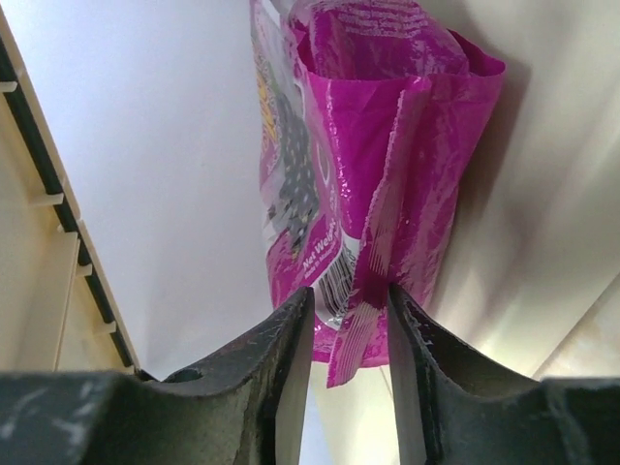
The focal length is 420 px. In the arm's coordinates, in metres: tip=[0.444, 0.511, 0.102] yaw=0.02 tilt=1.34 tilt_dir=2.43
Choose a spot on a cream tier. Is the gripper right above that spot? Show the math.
Cream tier: pixel (619, 126)
Going straight down, the gripper lands at: (434, 285)
Error right in the image ≈ 0.066 m
Error up in the image ≈ 0.054 m
Image right, in the arm's axes = (cos(yaw), sin(yaw)) = (cos(0.02), sin(0.02)) = (1.000, 0.020)
Image up, in the arm's axes = (-sin(yaw), cos(yaw)) = (-0.020, 1.000)
Move = error right × image right + error up × image up = 0.066 × (1.000, 0.020) + 0.054 × (-0.020, 1.000) = (0.065, 0.055) m
New position = tip + move = (0.444, 0.511) + (0.065, 0.055) = (0.509, 0.566) m
Length of the move = √(0.065² + 0.055²) = 0.085 m
Lined up (within 0.02 m)? 0.085 ≥ 0.02, so no
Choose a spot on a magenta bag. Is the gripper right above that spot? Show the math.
Magenta bag: pixel (357, 145)
Going straight down, the gripper lands at: (434, 285)
Error right in the image ≈ 0.027 m (as if seen from straight overhead; perspective puts the point's pixel left of the landing spot)
Error up in the image ≈ 0.050 m
Image right, in the arm's axes = (cos(yaw), sin(yaw)) = (cos(0.02), sin(0.02)) = (1.000, 0.020)
Image up, in the arm's axes = (-sin(yaw), cos(yaw)) = (-0.020, 1.000)
Move = error right × image right + error up × image up = 0.027 × (1.000, 0.020) + 0.050 × (-0.020, 1.000) = (0.026, 0.051) m
New position = tip + move = (0.444, 0.511) + (0.026, 0.051) = (0.470, 0.562) m
Length of the move = √(0.026² + 0.051²) = 0.057 m
Lined up (within 0.02 m)? 0.057 ≥ 0.02, so no
